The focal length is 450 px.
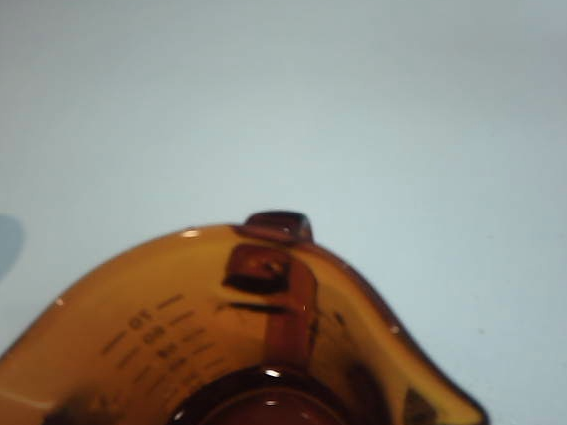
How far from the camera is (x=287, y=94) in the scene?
0.698ft

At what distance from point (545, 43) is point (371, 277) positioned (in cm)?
15.1

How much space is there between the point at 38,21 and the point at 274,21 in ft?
0.578

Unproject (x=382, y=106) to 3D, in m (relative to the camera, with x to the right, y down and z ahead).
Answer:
(0.043, -0.046, 0.195)

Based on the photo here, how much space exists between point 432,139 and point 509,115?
0.106ft

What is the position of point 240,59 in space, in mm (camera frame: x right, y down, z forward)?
(-23, -81, 242)

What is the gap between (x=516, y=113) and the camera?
0.178 metres

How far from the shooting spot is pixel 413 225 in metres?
0.149

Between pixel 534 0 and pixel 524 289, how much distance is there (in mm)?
181

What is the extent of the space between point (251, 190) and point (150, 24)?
0.573 ft

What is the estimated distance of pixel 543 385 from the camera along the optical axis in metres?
0.110

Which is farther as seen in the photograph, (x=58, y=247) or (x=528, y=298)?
(x=58, y=247)

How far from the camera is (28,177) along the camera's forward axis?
0.201m

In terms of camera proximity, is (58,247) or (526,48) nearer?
(58,247)

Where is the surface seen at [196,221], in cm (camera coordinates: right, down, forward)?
(-3.2, 0.3, 16.6)

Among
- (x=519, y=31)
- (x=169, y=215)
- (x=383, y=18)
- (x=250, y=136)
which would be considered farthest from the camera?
(x=383, y=18)

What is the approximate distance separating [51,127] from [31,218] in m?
0.063

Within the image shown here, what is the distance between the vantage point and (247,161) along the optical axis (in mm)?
185

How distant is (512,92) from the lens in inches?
7.38

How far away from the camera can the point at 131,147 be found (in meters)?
0.204

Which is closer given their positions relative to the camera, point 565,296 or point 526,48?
point 565,296

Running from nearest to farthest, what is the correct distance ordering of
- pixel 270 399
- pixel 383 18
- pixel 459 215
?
pixel 270 399, pixel 459 215, pixel 383 18

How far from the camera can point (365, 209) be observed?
158 millimetres
